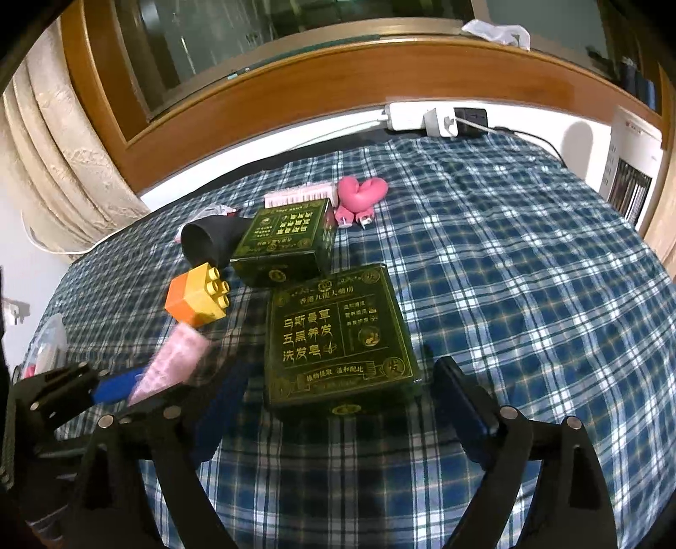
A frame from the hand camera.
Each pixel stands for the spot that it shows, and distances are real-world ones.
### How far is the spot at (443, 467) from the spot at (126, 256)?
roughly 0.486 meters

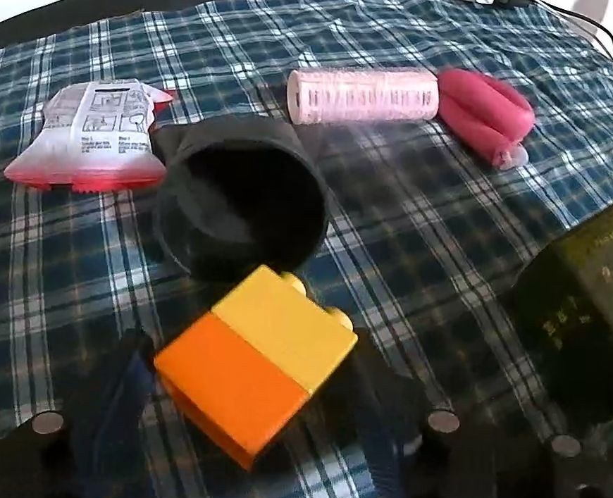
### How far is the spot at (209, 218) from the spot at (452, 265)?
roughly 0.091 meters

